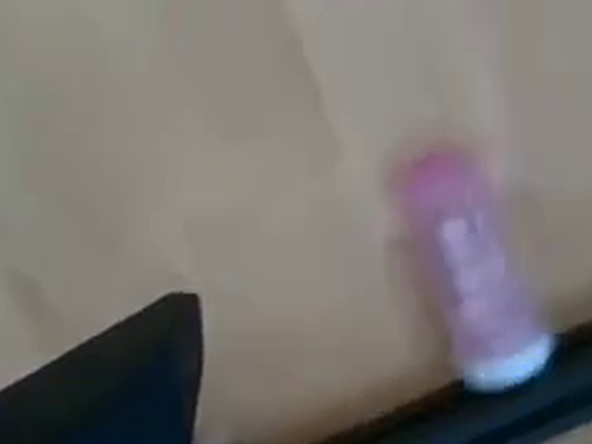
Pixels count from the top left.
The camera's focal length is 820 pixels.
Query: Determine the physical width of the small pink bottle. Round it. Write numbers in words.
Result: Two centimetres
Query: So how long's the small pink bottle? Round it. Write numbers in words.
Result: Seven centimetres
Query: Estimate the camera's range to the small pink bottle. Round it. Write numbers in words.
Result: Twenty-three centimetres
